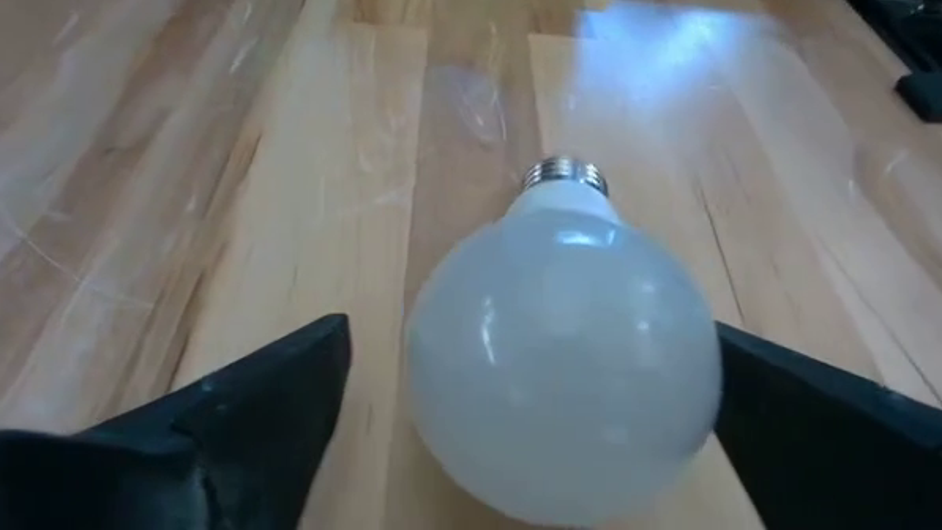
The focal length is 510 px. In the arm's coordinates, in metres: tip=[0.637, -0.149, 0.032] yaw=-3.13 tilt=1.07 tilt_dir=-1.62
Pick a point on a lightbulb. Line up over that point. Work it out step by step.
Lightbulb: pixel (565, 354)
Where the gripper would land: (505, 340)
Gap right in the picture ≈ 0.003 m
Gap up in the picture ≈ -0.020 m
Picture right, in the arm's axes = (cos(yaw), sin(yaw)) = (cos(-3.13), sin(-3.13)) = (-1.000, -0.012)
Picture up, in the arm's axes = (-sin(yaw), cos(yaw)) = (0.012, -1.000)
Move = gap right × picture right + gap up × picture up = 0.003 × (-1.000, -0.012) + (-0.020) × (0.012, -1.000) = (-0.003, 0.020) m
Goal = tip + move = (0.637, -0.149) + (-0.003, 0.020) = (0.634, -0.129) m
Length of the move = √((-0.003)² + 0.020²) = 0.02022 m
Lined up to begin with (within 0.02 m)? 0.02022 ≥ 0.02, so no
